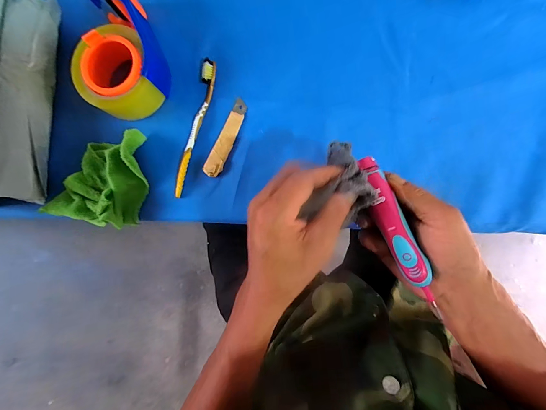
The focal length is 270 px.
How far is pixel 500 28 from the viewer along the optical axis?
0.342 meters

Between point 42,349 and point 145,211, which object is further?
point 42,349

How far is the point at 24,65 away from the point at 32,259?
1.051m

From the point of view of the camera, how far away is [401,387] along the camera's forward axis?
0.244m

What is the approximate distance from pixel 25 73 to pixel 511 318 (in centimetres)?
59.3

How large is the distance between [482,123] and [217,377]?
423 mm

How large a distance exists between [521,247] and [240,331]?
109.4 centimetres

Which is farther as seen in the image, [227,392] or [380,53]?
[380,53]

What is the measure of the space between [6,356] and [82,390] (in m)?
0.330

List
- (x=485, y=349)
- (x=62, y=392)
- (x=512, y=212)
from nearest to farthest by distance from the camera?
1. (x=485, y=349)
2. (x=512, y=212)
3. (x=62, y=392)

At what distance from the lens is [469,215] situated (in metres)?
0.337

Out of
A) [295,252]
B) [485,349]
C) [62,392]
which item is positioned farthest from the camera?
[62,392]

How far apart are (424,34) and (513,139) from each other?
6.89 inches

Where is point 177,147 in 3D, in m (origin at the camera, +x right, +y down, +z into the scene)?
(-0.132, -0.079, 0.372)

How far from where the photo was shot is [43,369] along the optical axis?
1056 mm

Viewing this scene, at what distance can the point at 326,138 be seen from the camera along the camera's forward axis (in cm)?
35.0

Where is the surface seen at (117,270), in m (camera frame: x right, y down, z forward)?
(-0.607, 0.256, 1.048)

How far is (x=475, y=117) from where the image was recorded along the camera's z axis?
34.0 centimetres

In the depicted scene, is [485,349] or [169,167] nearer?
[485,349]

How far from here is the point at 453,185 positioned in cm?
33.6

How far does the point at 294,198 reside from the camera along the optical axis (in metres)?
0.211

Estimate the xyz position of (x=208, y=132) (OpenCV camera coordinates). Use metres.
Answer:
(-0.088, -0.098, 0.365)

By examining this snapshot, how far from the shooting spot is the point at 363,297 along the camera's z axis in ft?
1.194
